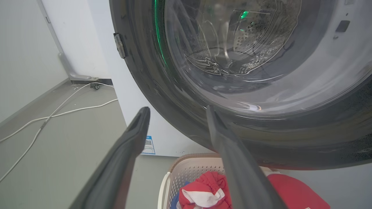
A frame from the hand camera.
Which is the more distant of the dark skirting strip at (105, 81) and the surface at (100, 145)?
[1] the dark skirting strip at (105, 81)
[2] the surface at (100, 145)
1

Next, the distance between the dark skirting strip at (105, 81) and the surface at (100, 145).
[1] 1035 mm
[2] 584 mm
2

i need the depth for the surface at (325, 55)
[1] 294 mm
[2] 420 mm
1

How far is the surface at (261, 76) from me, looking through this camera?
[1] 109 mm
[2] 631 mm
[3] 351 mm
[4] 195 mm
3

